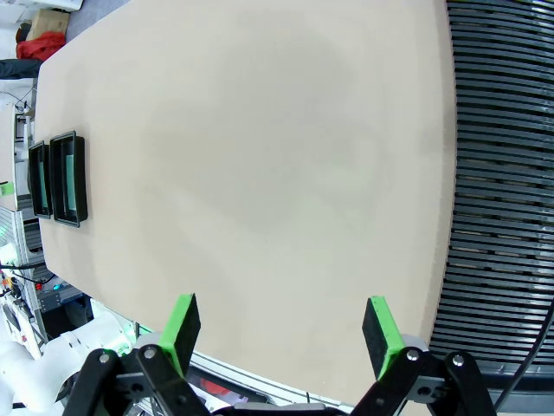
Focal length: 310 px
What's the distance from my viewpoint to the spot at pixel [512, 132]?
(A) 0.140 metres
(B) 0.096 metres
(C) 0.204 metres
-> C
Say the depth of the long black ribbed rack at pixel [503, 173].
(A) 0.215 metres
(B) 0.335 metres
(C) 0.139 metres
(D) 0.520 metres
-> A
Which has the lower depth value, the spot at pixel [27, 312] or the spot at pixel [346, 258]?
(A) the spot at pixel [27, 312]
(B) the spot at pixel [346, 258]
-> B
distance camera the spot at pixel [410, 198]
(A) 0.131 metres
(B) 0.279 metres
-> B
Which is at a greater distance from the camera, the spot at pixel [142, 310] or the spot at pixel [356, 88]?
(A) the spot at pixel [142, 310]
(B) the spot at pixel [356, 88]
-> A
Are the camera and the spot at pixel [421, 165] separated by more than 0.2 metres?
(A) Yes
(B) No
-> A
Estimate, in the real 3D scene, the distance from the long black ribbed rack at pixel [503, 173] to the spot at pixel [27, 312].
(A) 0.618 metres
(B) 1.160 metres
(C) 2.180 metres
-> C
